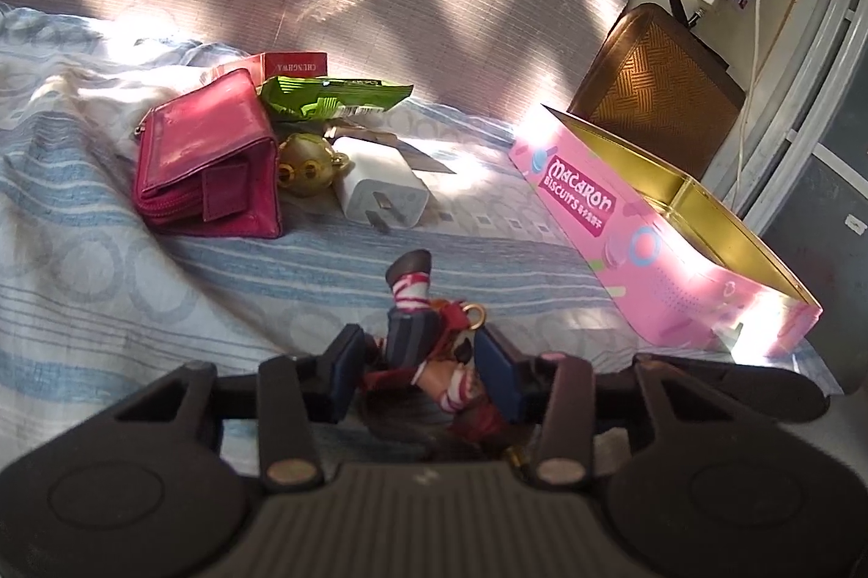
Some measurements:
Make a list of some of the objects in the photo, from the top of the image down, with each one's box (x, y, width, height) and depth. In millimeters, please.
- brown woven panel: [571, 4, 173, 174], 532 mm
- red small box: [209, 51, 118, 36], 278 mm
- pink leather wallet: [133, 68, 149, 170], 174 mm
- green snack packet: [259, 76, 154, 45], 242 mm
- pink macaron biscuit box: [510, 107, 312, 254], 266 mm
- gold round figurine: [278, 133, 71, 64], 235 mm
- white power adapter: [333, 136, 97, 92], 253 mm

